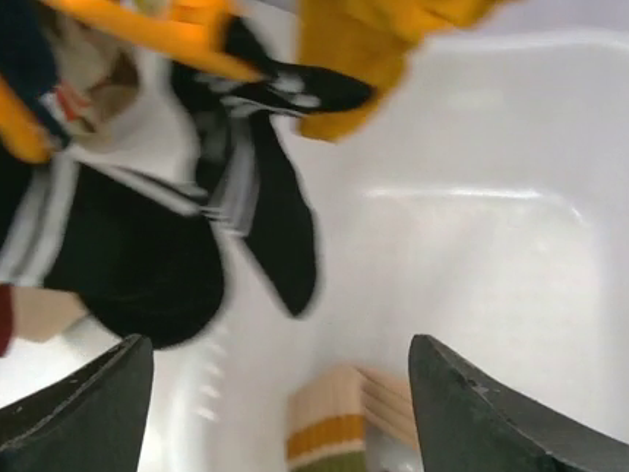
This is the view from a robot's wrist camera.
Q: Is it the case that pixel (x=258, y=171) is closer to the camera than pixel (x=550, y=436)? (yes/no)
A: No.
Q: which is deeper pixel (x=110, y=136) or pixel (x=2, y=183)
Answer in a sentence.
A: Of pixel (x=110, y=136) and pixel (x=2, y=183), the one with the larger depth is pixel (x=110, y=136).
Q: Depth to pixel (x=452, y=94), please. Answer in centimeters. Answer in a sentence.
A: The camera's distance to pixel (x=452, y=94) comes out to 42.2 centimeters.
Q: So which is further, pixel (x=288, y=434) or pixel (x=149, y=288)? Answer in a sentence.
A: As for pixel (x=288, y=434) and pixel (x=149, y=288), the farther away is pixel (x=288, y=434).
